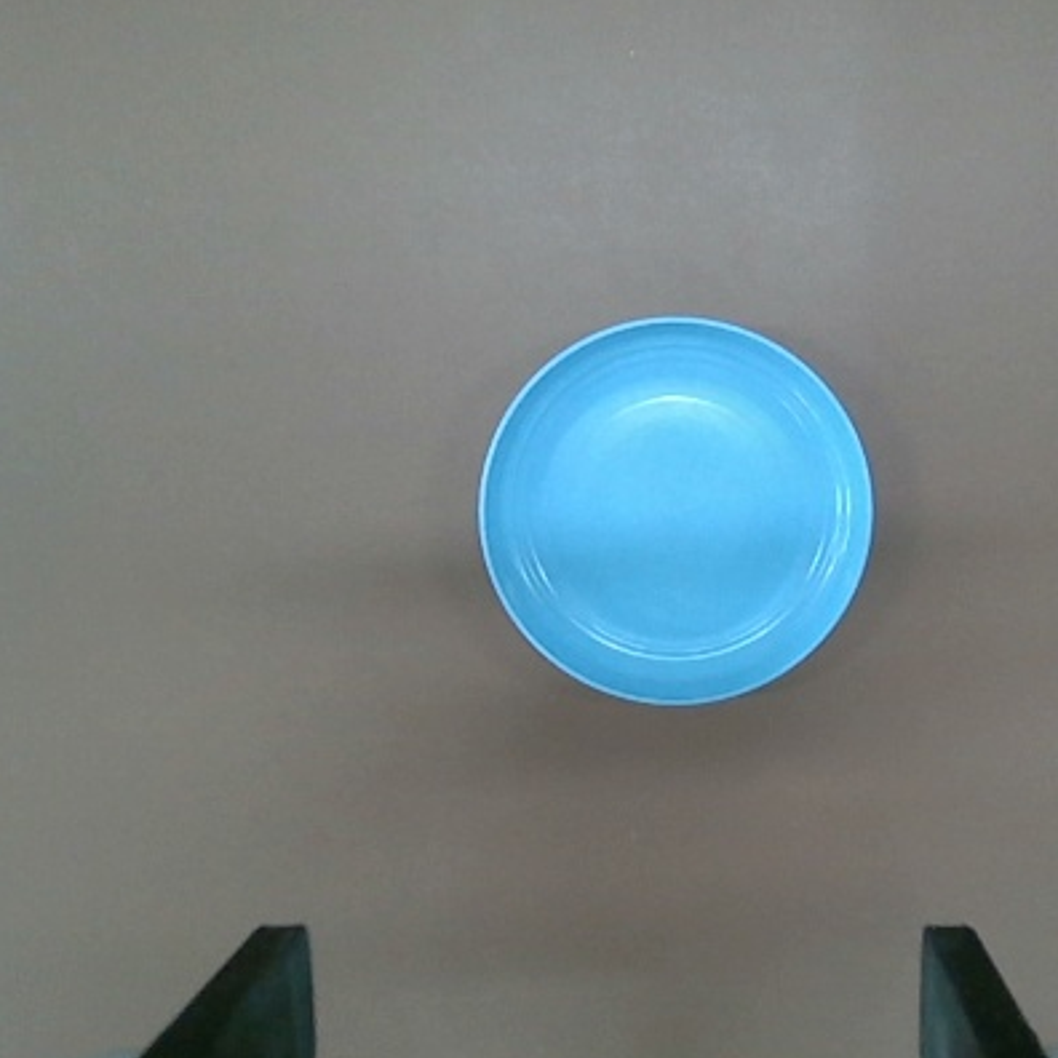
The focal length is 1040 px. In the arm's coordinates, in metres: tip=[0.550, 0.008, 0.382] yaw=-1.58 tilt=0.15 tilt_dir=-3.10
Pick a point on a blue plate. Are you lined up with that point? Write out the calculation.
Blue plate: at (671, 484)
Going straight down, the gripper lands at: (658, 503)
Gap right in the picture ≈ 0.007 m
Gap up in the picture ≈ 0.009 m
Picture right, in the arm's axes = (cos(yaw), sin(yaw)) = (cos(-1.58), sin(-1.58)) = (-0.009, -1.000)
Picture up, in the arm's axes = (-sin(yaw), cos(yaw)) = (1.000, -0.009)
Move = gap right * picture right + gap up * picture up = 0.007 * (-0.009, -1.000) + 0.009 * (1.000, -0.009) = (0.009, -0.007) m
New position = tip + move = (0.550, 0.008) + (0.009, -0.007) = (0.559, 0.001) m
Distance to move = sqrt(0.009^2 + (-0.007)^2) = 0.011 m
Lined up (within 0.02 m)? 0.011 < 0.02, so yes
